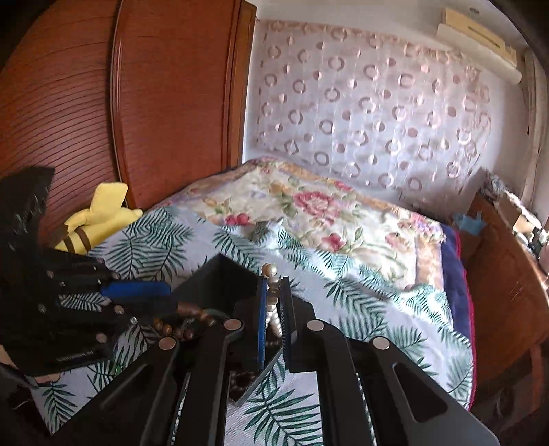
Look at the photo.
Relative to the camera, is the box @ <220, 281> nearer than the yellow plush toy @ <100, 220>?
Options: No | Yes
Yes
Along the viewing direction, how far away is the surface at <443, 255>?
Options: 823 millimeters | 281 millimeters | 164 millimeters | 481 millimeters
823 millimeters
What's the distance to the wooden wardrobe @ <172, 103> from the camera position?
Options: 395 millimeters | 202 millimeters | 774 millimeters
774 millimeters
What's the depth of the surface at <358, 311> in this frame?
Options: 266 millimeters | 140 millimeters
266 millimeters
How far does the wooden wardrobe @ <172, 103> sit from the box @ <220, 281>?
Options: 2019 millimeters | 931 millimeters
931 millimeters
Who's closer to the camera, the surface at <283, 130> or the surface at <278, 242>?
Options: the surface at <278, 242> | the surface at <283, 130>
the surface at <278, 242>
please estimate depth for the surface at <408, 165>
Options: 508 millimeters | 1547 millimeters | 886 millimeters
1547 millimeters
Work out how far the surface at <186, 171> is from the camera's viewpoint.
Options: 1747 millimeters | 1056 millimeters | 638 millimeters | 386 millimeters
1056 millimeters
